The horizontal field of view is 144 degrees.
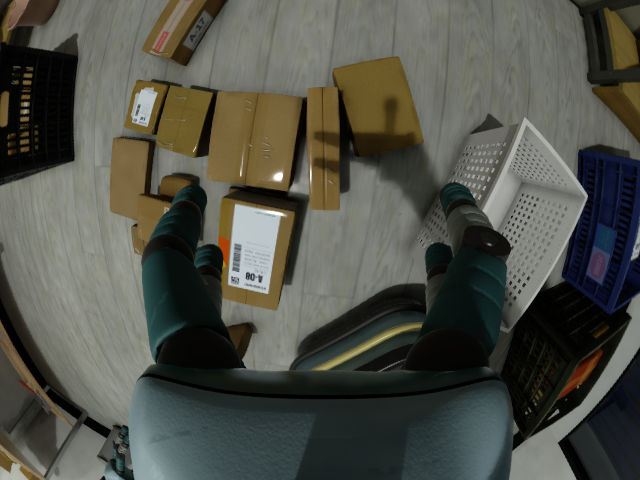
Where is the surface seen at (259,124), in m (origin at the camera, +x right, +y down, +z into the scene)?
(-0.109, -0.208, 0.416)

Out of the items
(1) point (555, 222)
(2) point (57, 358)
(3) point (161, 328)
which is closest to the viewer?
(3) point (161, 328)

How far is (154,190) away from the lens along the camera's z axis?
53.8cm

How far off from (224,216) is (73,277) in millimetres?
834

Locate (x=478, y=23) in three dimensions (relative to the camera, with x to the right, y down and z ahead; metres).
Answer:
(0.388, -0.530, 0.371)

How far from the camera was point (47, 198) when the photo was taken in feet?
1.768

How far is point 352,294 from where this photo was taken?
24.65 inches

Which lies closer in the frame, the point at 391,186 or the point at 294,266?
the point at 391,186

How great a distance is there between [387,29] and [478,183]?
381mm

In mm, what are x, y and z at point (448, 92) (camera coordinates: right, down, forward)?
(286, -328, 448)

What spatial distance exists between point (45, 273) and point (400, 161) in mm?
1466

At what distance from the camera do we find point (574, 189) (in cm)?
32.4

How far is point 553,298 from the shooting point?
586mm

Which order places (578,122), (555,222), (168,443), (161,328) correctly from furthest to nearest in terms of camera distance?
(578,122) → (555,222) → (161,328) → (168,443)

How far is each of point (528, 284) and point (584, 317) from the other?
404 millimetres

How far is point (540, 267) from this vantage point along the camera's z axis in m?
0.391

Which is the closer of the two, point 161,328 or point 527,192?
point 161,328

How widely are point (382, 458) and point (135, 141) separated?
685mm

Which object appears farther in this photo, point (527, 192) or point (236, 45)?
point (527, 192)

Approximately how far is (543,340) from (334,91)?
90.4cm

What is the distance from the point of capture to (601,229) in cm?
41.0

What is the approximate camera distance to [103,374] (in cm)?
86.8

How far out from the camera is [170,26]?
0.335 m
